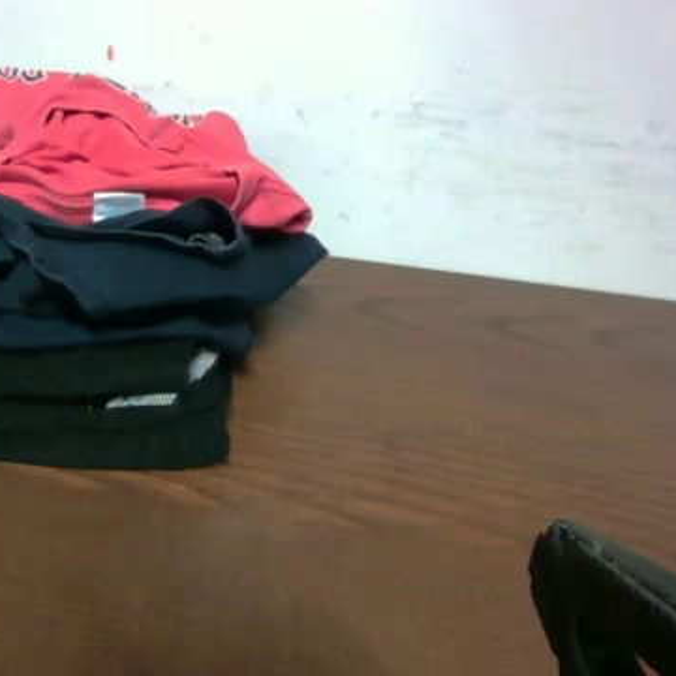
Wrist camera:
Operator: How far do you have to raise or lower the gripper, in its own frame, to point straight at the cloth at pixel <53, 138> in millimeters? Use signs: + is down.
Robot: -13
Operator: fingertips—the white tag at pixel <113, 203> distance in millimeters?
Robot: 310
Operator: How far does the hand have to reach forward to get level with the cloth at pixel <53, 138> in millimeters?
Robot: 359
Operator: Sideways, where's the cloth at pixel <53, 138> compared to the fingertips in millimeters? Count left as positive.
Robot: 133
